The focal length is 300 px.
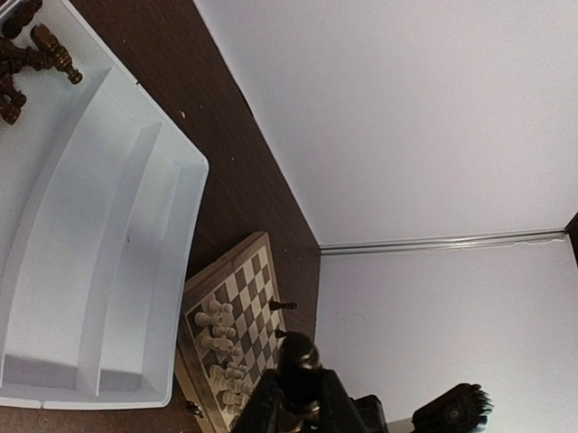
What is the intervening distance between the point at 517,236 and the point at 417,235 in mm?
396

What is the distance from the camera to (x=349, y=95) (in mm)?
546

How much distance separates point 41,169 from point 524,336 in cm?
114.1

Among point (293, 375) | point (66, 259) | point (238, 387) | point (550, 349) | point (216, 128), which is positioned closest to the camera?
point (293, 375)

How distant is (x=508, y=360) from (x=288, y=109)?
0.936 m

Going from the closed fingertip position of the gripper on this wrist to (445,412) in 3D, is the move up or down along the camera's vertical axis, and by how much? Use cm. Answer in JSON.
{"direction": "down", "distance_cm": 6.9}

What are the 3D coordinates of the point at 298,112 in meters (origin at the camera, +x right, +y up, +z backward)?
(0.003, 0.231, -0.592)

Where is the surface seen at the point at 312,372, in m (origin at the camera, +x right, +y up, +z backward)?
(0.004, -0.041, -0.079)

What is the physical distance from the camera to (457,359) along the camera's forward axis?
2.538ft

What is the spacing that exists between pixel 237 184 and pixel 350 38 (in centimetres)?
31.8

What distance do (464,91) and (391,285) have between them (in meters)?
0.665

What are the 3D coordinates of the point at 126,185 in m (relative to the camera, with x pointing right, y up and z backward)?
(-0.159, 0.037, -0.252)

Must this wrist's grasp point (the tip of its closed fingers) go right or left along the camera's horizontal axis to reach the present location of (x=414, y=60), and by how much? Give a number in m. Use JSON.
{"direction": "right", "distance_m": 0.210}

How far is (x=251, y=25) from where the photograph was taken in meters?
0.432

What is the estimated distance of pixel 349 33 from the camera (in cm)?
43.5

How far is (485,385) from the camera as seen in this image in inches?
27.58

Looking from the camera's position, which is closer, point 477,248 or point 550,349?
point 550,349

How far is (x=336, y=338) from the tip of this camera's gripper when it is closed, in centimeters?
89.7

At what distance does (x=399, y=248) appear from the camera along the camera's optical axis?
1016 millimetres

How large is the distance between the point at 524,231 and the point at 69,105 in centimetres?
123.8

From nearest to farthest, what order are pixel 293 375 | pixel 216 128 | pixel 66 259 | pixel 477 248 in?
pixel 293 375 → pixel 66 259 → pixel 216 128 → pixel 477 248

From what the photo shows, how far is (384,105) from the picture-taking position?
1.823 feet

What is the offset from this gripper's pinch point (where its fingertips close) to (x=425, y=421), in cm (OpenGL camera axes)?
(8.5, -7.9, -7.0)

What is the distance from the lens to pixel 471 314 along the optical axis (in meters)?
0.832

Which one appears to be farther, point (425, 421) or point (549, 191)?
point (549, 191)

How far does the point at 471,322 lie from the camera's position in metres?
0.820
